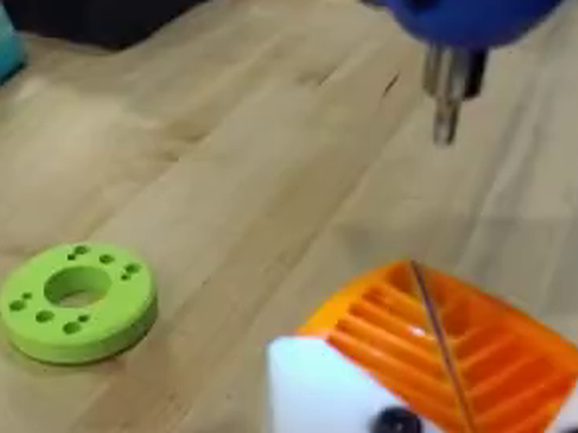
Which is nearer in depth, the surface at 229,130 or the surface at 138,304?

the surface at 138,304

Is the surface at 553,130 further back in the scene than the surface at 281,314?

yes

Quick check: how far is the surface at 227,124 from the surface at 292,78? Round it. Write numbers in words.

eleven centimetres

